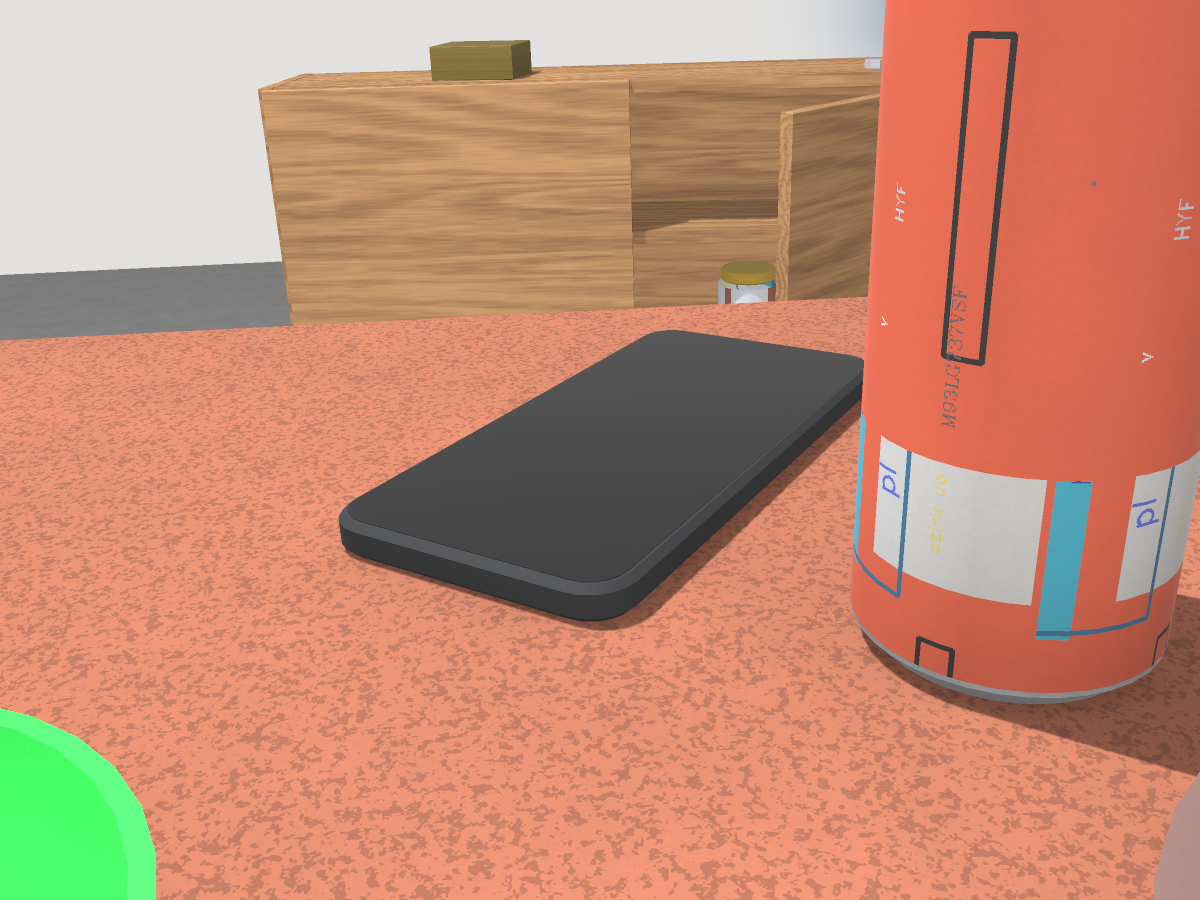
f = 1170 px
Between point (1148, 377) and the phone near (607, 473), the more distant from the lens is the phone near (607, 473).
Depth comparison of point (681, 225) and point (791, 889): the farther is point (681, 225).
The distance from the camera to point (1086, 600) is 0.176 m.
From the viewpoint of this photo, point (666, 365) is 0.321 m away.
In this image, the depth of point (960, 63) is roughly 0.154 m.
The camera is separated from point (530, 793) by 0.172 m.
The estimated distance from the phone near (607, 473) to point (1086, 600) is 0.109 m.
